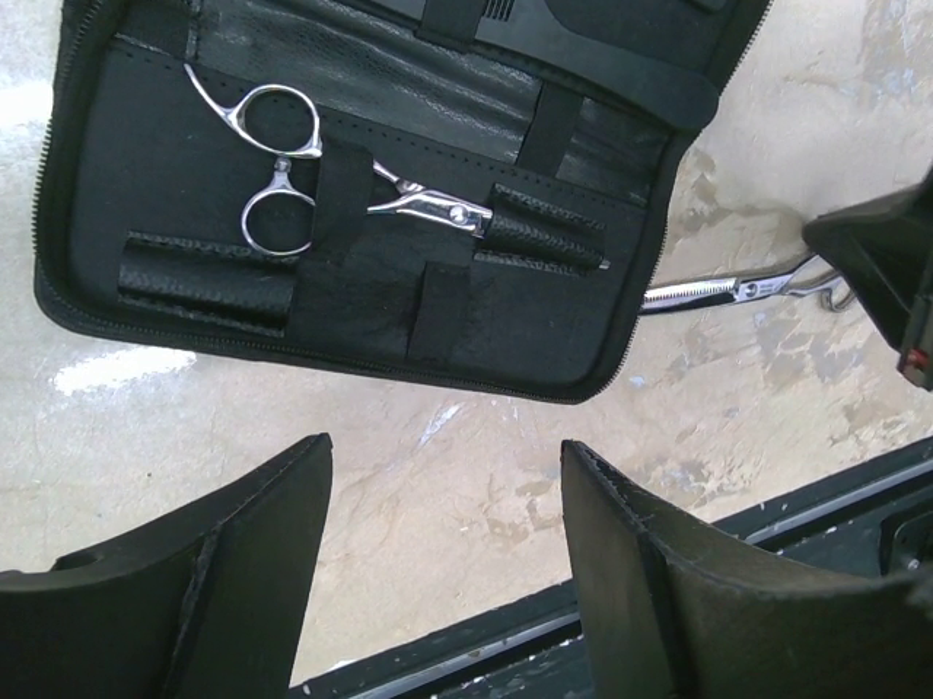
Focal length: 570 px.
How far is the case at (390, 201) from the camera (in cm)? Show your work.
True size ~ 22.7 cm
Edge pixels: (37, 201), (668, 201)
Size in the image = 668 - 37 = 631 px
Depth = focal length * true size / size in the image = 570 * 22.7 / 631 = 20.5 cm
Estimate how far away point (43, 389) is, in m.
0.198
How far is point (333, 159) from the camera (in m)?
0.191
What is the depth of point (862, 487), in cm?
37.3
